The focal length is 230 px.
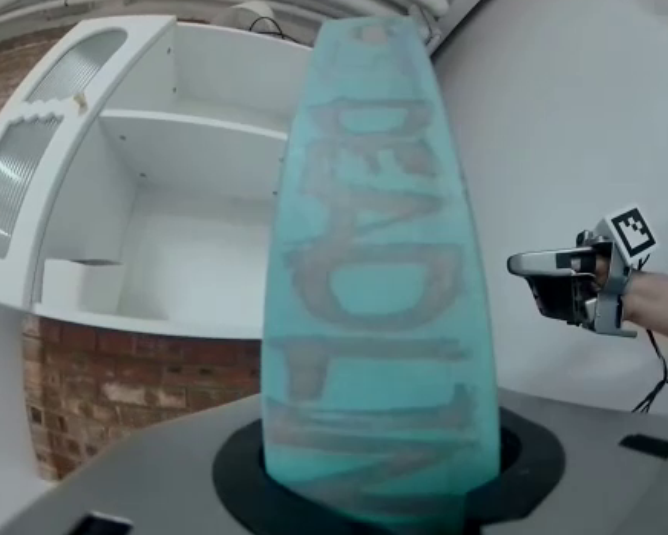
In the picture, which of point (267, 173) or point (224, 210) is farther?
point (224, 210)

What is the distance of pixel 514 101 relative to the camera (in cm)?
55.9

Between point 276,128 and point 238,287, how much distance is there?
1.575 ft

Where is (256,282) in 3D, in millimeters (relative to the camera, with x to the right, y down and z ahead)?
(-176, 34, 529)

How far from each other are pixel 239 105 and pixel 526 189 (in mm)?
913

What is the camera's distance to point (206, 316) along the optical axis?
1.575 feet

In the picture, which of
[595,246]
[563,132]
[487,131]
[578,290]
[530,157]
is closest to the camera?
[595,246]

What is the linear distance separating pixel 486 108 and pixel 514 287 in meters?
0.720

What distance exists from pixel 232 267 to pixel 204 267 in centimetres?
6.1

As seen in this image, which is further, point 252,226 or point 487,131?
point 487,131

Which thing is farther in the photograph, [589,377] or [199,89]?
[199,89]

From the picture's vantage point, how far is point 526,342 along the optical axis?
0.495m

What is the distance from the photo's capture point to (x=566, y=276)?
0.173 metres

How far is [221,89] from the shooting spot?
21.69 inches

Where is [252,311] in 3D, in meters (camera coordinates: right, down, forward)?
(-0.183, 0.097, 0.513)

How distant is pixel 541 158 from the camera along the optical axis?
48.1 cm

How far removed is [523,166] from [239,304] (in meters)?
0.892

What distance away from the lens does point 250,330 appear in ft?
0.952

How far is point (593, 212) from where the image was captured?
0.345 m

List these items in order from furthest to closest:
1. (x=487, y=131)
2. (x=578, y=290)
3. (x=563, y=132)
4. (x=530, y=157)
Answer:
(x=487, y=131) → (x=530, y=157) → (x=563, y=132) → (x=578, y=290)

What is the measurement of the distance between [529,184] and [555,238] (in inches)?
7.68

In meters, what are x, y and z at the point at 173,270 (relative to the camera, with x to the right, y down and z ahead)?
(-0.351, 0.006, 0.479)

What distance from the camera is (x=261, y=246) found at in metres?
0.550
